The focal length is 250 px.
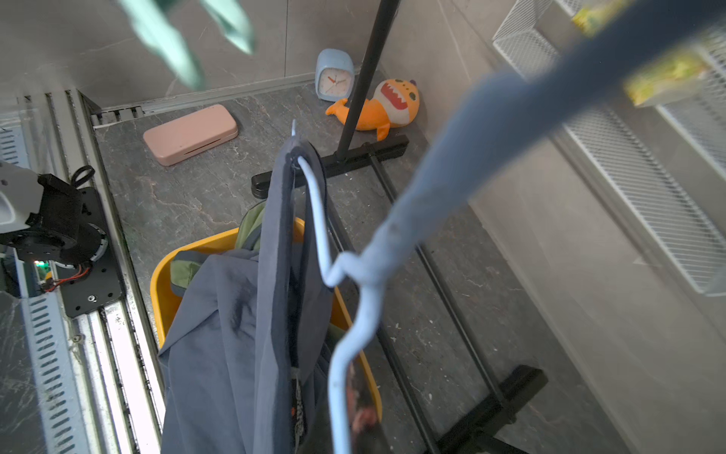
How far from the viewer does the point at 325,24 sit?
2.118ft

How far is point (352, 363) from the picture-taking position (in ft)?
0.29

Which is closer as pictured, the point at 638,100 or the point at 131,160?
the point at 638,100

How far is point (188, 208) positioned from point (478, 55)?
660 millimetres

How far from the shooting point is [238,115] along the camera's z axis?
57.6 cm

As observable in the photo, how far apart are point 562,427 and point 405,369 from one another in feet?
1.15

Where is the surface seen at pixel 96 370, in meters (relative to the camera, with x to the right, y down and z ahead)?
(-0.362, 0.191, 0.361)

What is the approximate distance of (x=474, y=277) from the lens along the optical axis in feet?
1.90

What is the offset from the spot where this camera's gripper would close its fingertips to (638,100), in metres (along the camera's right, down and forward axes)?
(0.307, -0.177, 0.175)

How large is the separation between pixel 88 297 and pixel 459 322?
640mm

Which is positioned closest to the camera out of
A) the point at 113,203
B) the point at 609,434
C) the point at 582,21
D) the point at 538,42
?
the point at 582,21

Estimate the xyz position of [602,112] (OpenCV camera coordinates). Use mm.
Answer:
(394, -167, 394)

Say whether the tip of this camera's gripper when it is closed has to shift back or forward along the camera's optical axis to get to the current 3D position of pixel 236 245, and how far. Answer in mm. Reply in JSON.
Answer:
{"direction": "forward", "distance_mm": 311}

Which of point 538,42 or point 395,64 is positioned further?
point 395,64

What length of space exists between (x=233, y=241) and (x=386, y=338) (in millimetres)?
315

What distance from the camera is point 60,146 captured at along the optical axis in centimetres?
45.9

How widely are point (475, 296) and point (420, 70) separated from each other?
0.55m

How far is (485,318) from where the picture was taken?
0.55m

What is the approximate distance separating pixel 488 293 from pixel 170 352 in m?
0.59

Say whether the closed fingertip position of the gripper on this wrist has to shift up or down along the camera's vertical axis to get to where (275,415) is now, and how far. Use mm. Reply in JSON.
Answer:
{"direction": "down", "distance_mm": 38}

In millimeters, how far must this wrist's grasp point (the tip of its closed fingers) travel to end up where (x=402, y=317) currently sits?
434

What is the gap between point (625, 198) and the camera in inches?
13.17

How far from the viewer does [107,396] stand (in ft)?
1.18

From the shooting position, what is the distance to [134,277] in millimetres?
424

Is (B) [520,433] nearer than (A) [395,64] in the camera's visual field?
Yes

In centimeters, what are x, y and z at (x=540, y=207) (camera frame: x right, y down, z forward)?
(40.6, -3.9, 54.0)

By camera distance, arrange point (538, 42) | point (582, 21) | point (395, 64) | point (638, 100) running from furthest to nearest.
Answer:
point (395, 64) → point (538, 42) → point (582, 21) → point (638, 100)
